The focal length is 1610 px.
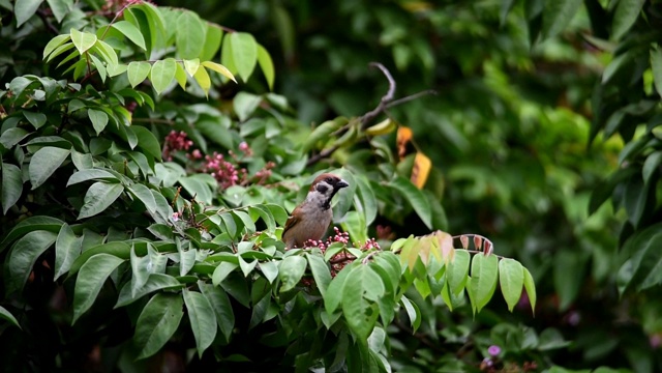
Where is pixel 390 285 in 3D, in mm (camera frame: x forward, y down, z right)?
(5070, 311, 187)

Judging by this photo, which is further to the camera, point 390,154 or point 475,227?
point 475,227

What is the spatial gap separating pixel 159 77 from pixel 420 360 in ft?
8.37

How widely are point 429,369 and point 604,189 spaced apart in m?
1.39

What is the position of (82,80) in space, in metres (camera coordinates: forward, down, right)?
(6.55, -0.43, -1.01)

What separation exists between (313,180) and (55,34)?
1403 mm

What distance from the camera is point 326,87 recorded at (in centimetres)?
1226

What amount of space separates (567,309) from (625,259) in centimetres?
331

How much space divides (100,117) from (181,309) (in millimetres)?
1157

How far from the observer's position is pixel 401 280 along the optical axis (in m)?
5.55

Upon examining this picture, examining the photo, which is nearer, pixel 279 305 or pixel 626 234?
pixel 279 305

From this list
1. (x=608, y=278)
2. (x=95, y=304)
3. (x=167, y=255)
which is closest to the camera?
(x=167, y=255)

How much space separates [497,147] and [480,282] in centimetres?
749

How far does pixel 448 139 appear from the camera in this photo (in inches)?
479

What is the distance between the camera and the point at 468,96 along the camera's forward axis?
508 inches

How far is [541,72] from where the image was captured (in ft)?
49.2

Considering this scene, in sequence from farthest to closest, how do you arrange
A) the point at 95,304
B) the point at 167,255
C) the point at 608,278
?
the point at 608,278
the point at 95,304
the point at 167,255

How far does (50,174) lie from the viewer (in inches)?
222

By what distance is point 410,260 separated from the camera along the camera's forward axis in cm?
526

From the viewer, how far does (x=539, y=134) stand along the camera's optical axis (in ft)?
43.6

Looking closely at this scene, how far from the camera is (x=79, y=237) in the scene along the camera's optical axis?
5.66 m

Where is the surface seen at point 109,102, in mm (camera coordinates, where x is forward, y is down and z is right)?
(6555, -343, -904)

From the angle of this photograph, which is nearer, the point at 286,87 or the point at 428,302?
the point at 428,302
